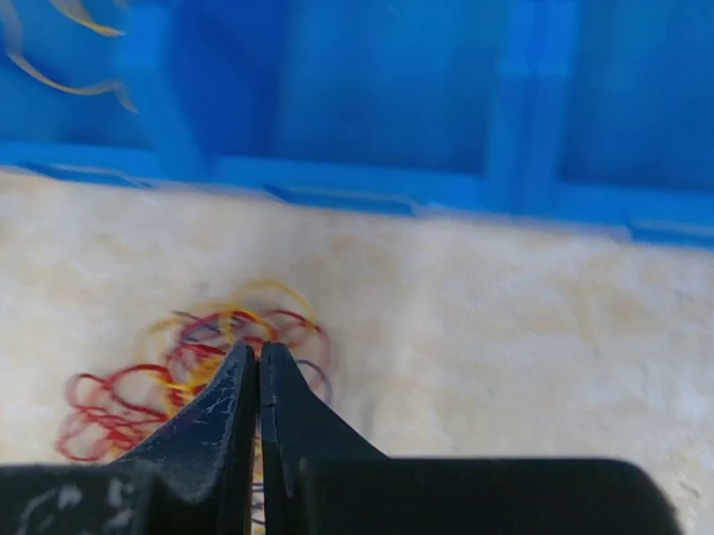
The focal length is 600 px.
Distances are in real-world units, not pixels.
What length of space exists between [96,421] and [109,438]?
1.4cm

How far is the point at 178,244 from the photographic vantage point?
34.7 centimetres

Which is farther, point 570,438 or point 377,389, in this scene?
point 377,389

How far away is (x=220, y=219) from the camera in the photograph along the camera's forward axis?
34.2 centimetres

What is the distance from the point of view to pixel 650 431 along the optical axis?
0.279 m

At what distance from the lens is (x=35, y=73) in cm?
34.8

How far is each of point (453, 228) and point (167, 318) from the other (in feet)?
0.562

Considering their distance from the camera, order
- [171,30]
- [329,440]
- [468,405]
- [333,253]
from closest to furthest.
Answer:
1. [329,440]
2. [171,30]
3. [468,405]
4. [333,253]

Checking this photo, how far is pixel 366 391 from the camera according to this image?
31.1 cm

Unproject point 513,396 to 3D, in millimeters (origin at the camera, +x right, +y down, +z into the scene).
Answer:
(73, 61, 294)

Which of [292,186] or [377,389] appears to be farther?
[377,389]

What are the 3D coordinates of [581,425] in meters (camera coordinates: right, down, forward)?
(0.101, 0.072, 0.286)

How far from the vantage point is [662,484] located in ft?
0.905

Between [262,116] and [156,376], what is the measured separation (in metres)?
0.163

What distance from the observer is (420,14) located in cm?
32.4

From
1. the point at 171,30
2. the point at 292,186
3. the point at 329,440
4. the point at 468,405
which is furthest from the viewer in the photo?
the point at 468,405

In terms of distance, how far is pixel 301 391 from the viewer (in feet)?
0.346

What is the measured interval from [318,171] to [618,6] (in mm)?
166

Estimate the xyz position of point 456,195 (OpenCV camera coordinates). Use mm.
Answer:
(40, -30, 254)

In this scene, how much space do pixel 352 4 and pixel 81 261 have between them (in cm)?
22.7

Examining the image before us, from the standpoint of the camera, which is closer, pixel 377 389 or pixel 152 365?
pixel 377 389

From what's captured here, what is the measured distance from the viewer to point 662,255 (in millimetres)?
286

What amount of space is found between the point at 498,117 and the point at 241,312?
18.0 centimetres
